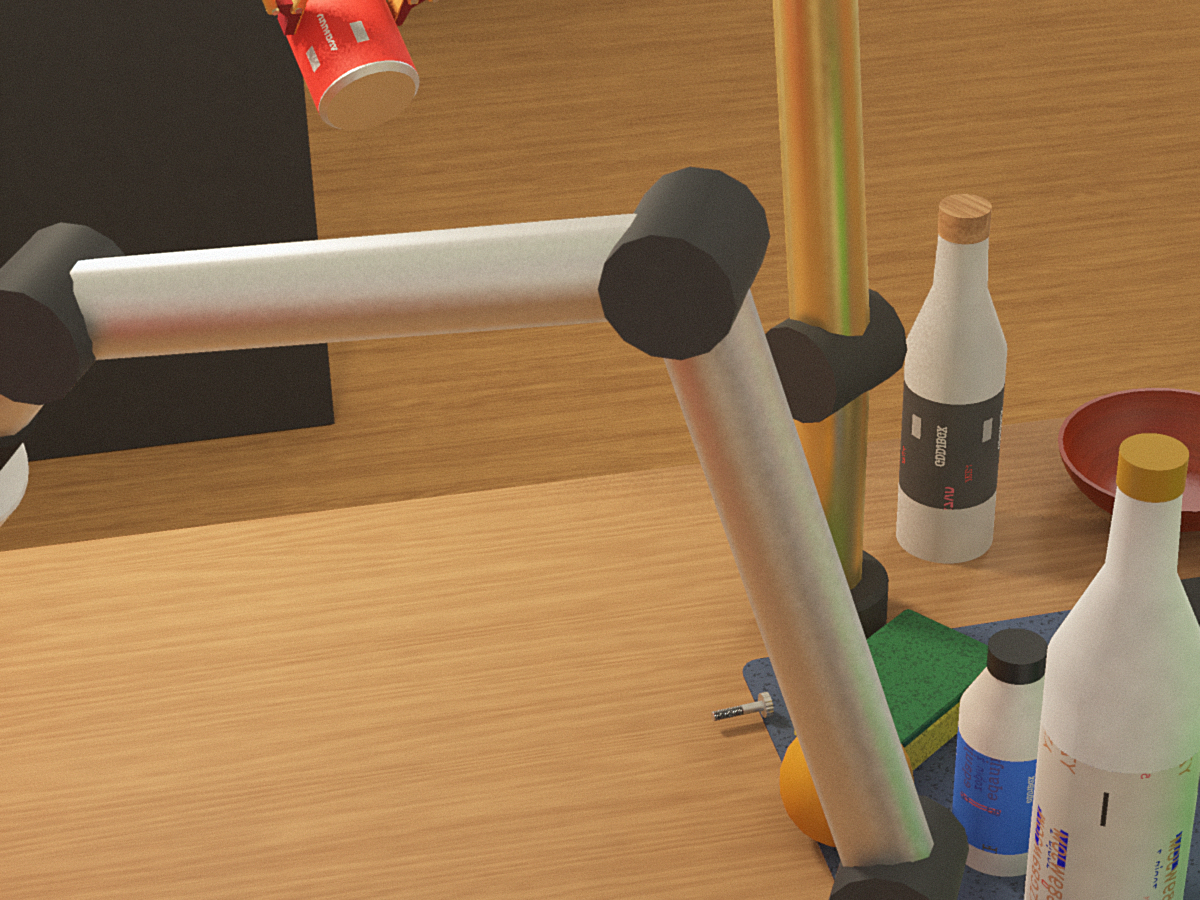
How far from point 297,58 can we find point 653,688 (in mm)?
457

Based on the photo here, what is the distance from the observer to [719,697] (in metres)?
1.467

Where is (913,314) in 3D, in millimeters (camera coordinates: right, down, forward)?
(383, -166, 3126)

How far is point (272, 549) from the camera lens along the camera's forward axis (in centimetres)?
160.1

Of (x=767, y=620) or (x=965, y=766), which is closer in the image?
(x=767, y=620)

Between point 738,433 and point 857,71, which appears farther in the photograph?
point 857,71

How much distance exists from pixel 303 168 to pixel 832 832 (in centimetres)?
173.4

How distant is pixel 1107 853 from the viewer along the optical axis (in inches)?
47.21

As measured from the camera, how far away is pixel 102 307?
1060 mm

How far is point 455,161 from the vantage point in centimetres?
350.3

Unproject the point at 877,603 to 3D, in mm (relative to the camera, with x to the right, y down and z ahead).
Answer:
(161, 89, 1487)

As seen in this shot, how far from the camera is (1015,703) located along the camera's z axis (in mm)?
1284

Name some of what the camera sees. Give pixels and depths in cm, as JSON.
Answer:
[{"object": "bolt", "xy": [746, 709], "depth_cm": 144.1}]

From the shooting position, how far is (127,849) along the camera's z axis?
136.8 centimetres

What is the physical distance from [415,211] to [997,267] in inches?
30.15

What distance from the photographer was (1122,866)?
1.202 meters

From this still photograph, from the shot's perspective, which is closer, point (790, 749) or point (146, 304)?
point (146, 304)

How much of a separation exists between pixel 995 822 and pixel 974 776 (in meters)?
0.028
